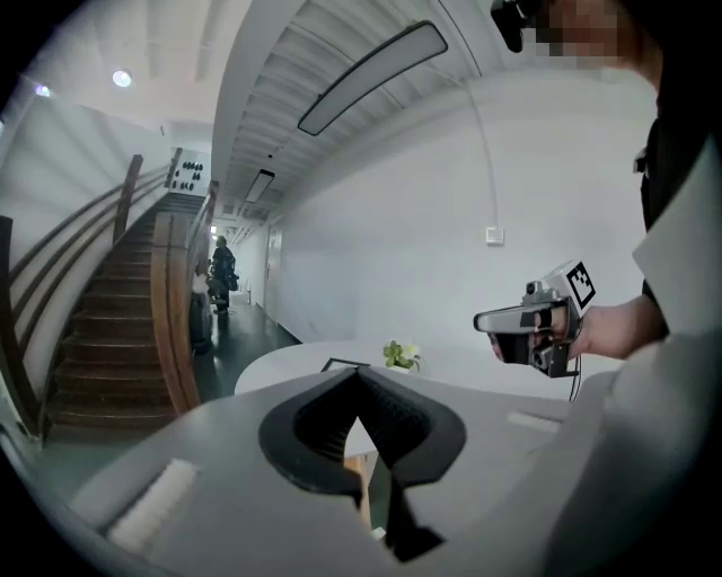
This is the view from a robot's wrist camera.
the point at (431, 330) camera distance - 39.6in
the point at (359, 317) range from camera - 57.9in
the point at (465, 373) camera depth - 21.0in
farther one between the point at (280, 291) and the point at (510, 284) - the point at (280, 291)
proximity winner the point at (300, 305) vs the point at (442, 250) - the point at (442, 250)
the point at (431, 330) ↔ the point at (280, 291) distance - 103.7in
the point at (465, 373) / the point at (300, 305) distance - 83.4in
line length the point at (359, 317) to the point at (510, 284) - 44.2in
